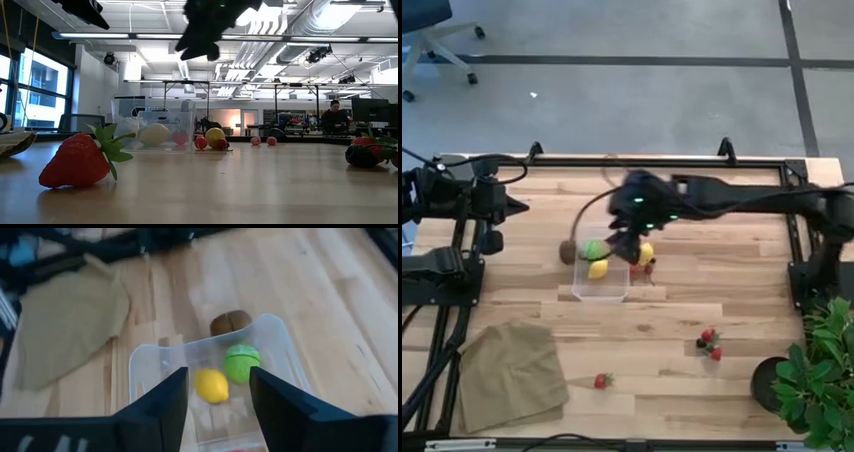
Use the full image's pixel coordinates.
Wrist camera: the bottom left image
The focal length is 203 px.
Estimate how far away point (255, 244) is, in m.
0.403
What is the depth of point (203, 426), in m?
0.284
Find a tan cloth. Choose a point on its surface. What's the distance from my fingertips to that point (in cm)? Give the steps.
Where the fingertips would meet: at (221, 375), depth ≈ 10.9 cm
Tan cloth: at (65, 321), depth ≈ 40.0 cm
Ahead = object depth - fingertip depth = 40.0 - 10.9 = 29.1 cm
Right of the fingertips ≈ -28.3 cm
Down from the fingertips ≈ -5.7 cm
Distance = √(ahead² + right² + down²) = √(29.1² + (-28.3)² + (-5.7)²) = 41.0 cm
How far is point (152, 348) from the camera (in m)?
0.349
